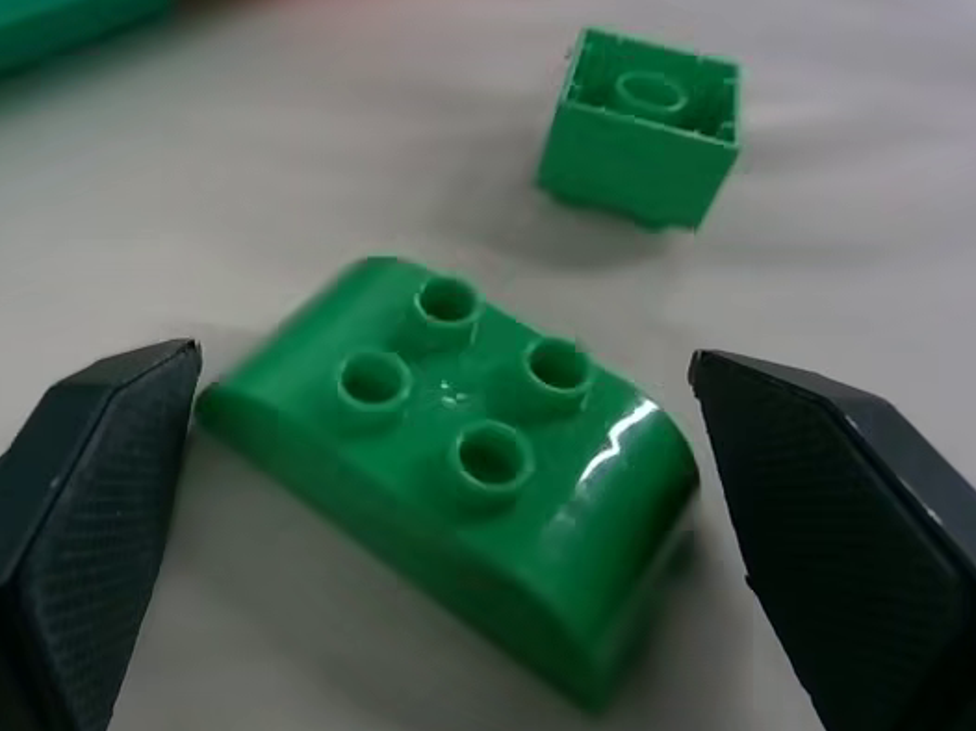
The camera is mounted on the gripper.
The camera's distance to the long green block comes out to 8.9 cm.
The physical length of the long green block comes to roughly 5.7 cm.
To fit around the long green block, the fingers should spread 3.6 cm.
